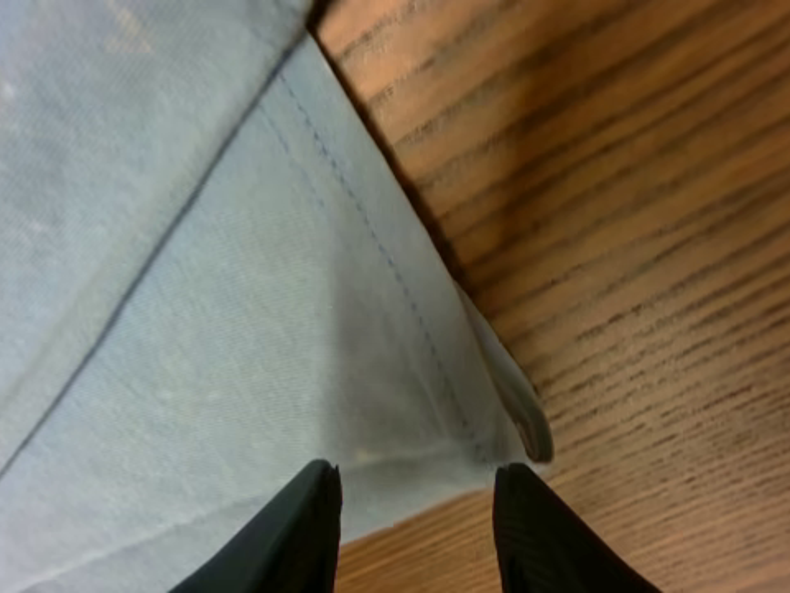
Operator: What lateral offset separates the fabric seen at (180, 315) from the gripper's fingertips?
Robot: left 5.5 cm
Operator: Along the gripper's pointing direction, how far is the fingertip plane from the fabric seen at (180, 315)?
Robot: about 3.8 cm
